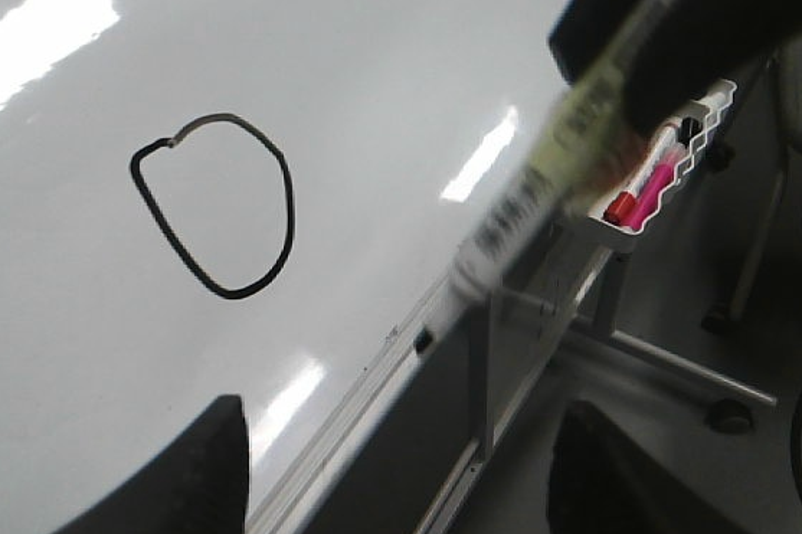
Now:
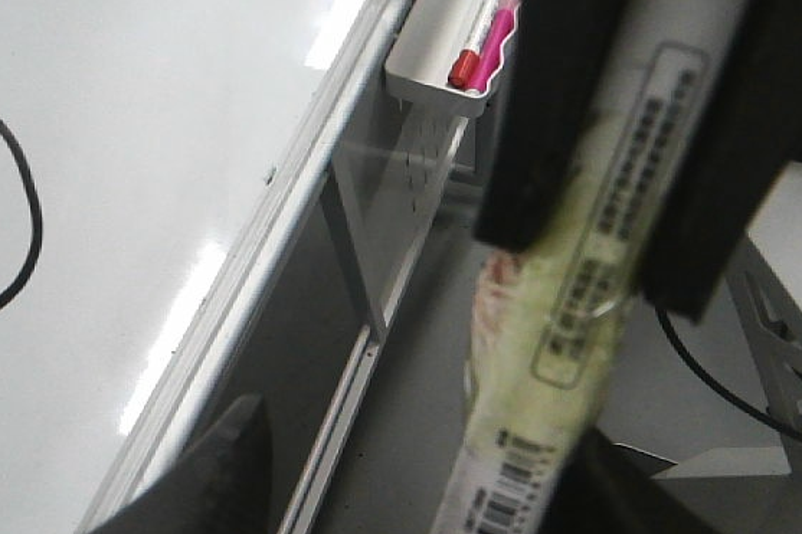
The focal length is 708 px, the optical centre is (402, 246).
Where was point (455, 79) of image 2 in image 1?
[611, 216]
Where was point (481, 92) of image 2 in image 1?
[635, 230]
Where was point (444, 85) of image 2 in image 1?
[600, 218]
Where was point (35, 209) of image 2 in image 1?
[291, 223]
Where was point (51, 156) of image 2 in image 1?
[308, 188]
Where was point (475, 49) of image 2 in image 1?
[633, 193]
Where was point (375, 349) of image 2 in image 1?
[478, 465]
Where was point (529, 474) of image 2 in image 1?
moved
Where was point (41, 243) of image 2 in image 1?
[289, 252]
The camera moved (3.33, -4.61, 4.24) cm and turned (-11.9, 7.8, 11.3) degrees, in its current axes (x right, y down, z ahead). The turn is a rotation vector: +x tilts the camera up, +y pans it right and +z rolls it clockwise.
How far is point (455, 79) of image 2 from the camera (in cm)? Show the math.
Match in image 1: (611, 216)
Lens distortion: small
Without the rotation = (611, 216) rotated by (11.9, -7.8, -11.3) degrees = (491, 37)
Disparity in y = 37 - 79 = -42 px
Pixels from centre = 37 - 246 = -209 px
Depth = (focal length × move down - pixels from centre × move ahead) / disparity = (708 × (-4.61) - (-209) × 4.24) / (-42) = (-3263.88 - (-886.16)) / (-42) = -2377.72 / (-42) = 56.6 cm
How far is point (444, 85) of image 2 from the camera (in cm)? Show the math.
Match in image 1: (600, 218)
Lens distortion: small
Without the rotation = (600, 218) rotated by (11.9, -7.8, -11.3) degrees = (481, 41)
Disparity in y = 41 - 85 = -44 px
Pixels from centre = 41 - 246 = -205 px
Depth = (focal length × move down - pixels from centre × move ahead) / disparity = (708 × (-4.61) - (-205) × 4.24) / (-44) = (-3263.88 - (-869.2)) / (-44) = -2394.68 / (-44) = 54.4 cm
